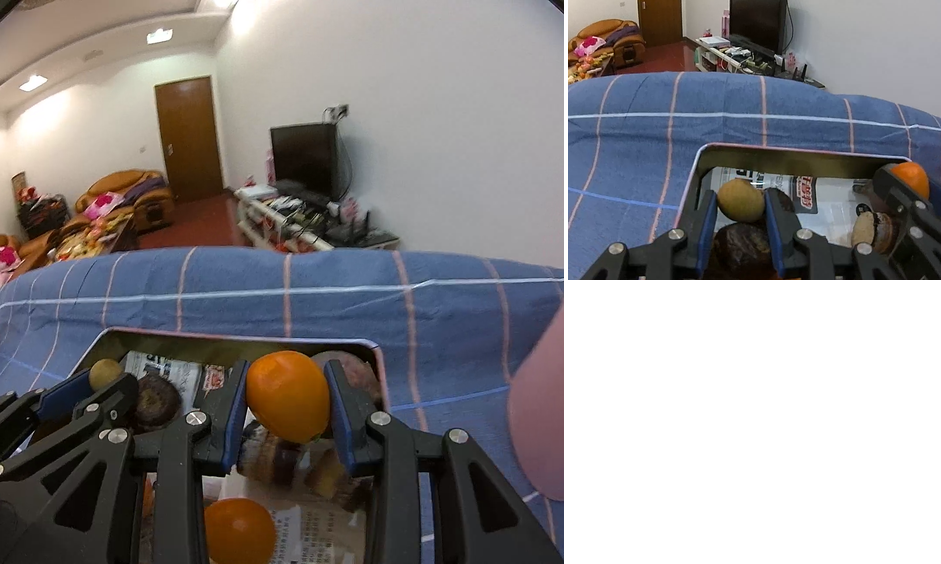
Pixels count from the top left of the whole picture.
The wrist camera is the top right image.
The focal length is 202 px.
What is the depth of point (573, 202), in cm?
14.5
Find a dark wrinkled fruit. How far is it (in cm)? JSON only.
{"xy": [744, 250], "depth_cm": 9.1}
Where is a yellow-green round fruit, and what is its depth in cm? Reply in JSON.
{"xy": [740, 200], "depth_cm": 10.8}
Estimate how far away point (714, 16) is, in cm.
235.0
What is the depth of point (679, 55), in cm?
305.5
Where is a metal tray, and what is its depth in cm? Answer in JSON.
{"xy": [788, 156], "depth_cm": 15.6}
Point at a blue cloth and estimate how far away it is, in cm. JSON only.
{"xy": [614, 151], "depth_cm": 18.4}
